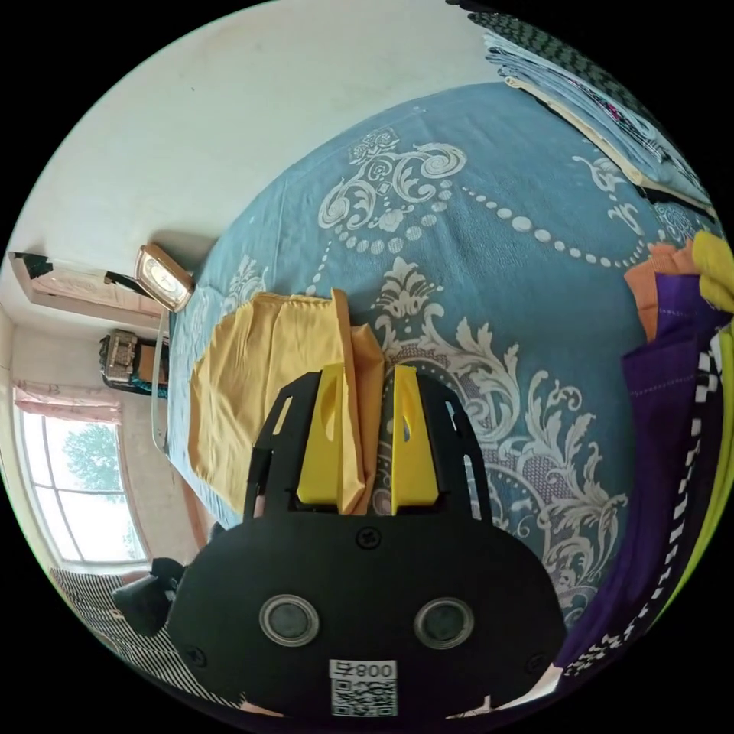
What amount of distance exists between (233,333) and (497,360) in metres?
0.427

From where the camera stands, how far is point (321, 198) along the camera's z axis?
32.3 cm

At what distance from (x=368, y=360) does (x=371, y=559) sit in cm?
18.4

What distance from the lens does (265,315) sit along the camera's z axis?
1.090ft

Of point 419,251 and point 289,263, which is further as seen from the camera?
point 289,263

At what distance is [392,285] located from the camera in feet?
0.741

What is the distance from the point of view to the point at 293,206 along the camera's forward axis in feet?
1.219

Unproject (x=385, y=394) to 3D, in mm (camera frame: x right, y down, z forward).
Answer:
(15, 19, 217)

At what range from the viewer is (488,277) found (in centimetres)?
17.2

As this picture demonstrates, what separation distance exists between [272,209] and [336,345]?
482 mm

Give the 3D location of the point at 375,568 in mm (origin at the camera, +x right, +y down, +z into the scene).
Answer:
(1, 46, 39)

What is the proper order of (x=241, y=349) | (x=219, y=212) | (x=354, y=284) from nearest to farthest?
(x=354, y=284)
(x=241, y=349)
(x=219, y=212)

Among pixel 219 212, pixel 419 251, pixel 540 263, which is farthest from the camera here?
pixel 219 212

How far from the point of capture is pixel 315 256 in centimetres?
30.7

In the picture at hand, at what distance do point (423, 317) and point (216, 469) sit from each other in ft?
1.941

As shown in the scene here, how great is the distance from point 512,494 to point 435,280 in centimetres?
21.2

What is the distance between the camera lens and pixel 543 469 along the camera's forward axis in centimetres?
13.2

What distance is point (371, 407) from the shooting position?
0.696 ft

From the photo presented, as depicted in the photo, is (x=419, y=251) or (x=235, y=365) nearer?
(x=419, y=251)

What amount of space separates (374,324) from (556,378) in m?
0.186

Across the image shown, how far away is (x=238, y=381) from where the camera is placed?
338 millimetres

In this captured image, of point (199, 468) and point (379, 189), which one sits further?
point (199, 468)

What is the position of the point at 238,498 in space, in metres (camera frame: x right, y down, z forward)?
(-0.283, 0.262, 0.363)
